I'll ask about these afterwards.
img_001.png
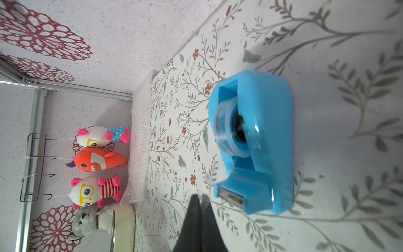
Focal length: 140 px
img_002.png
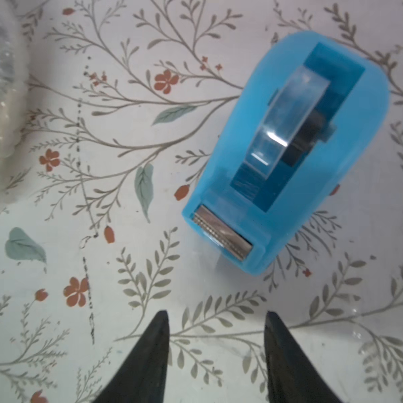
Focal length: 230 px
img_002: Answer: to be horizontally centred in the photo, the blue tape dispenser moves left.
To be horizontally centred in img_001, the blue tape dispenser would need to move left.
